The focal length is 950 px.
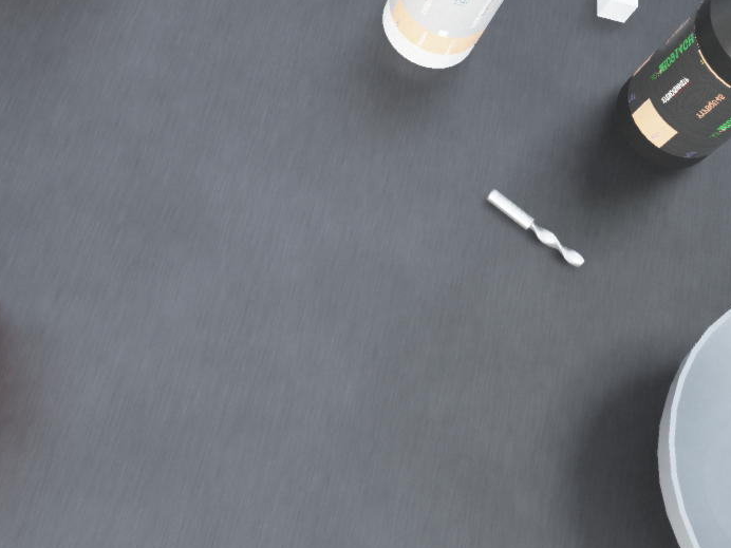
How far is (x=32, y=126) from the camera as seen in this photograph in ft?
1.634

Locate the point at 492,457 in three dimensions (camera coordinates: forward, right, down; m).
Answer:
(0.500, 0.067, 0.097)

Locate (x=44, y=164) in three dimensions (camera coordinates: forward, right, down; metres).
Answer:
(0.493, -0.166, -0.057)

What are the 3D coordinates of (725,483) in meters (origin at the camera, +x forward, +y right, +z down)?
(0.525, 0.200, 0.116)

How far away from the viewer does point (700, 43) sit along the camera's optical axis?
0.515 metres

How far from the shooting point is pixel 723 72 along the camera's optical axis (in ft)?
1.670

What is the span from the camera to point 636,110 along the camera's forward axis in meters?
0.577

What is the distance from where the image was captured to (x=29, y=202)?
0.484 metres

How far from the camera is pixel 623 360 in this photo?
540 millimetres

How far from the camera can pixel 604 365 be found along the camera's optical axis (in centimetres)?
53.6

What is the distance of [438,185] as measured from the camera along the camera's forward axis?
0.548m

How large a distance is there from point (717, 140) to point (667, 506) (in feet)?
0.734

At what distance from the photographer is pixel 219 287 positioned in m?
0.494
